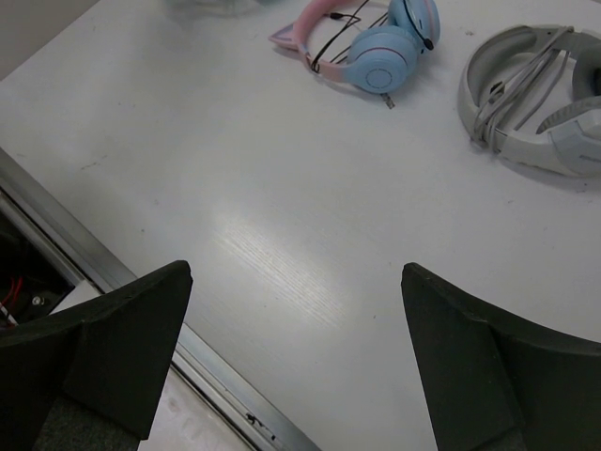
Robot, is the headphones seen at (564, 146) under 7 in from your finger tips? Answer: no
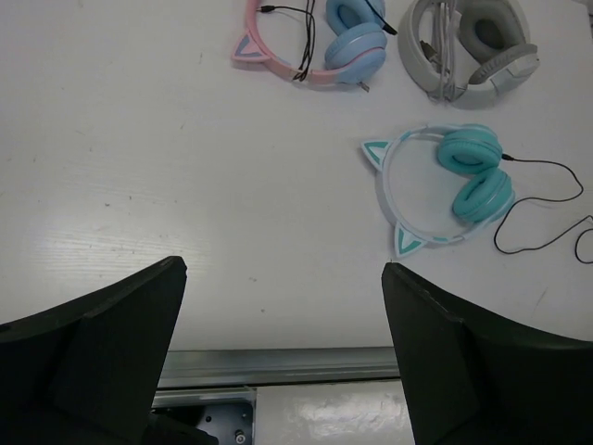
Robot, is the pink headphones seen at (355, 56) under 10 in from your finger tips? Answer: no
